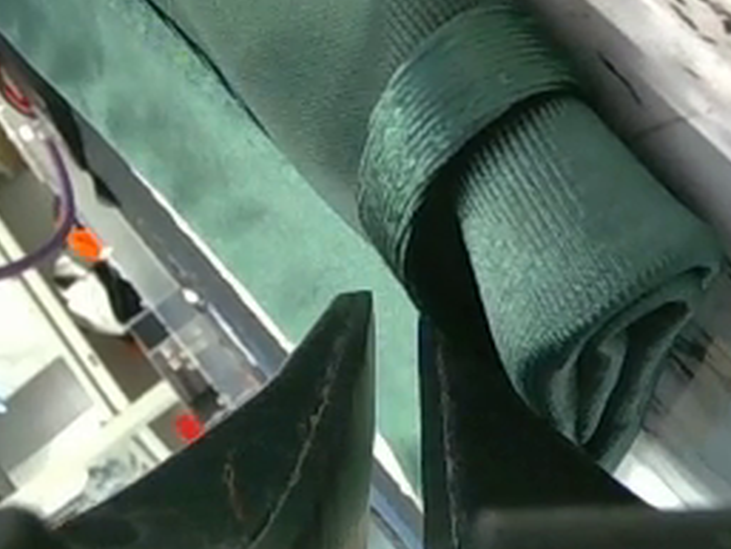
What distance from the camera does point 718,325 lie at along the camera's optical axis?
9.7 centimetres

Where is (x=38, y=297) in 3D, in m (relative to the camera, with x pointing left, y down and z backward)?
(0.655, 0.041, -2.313)

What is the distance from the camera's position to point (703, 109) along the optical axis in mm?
77

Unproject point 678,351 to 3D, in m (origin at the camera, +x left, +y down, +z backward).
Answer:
(-0.031, 0.007, -0.109)

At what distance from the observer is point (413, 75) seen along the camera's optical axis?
3.49 inches

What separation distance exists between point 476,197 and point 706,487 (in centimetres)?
5.9

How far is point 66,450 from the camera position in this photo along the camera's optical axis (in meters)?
2.25

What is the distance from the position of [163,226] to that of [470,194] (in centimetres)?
38.6

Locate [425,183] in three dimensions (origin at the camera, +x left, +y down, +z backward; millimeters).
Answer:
(-5, -7, -90)

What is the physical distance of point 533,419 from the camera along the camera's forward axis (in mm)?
99

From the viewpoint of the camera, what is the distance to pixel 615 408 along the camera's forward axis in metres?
0.11

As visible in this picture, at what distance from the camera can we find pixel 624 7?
76 millimetres

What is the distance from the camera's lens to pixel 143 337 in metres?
0.98

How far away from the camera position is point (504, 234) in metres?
0.09

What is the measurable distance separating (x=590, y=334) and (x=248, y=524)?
29 millimetres

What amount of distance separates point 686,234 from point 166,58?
0.395ft
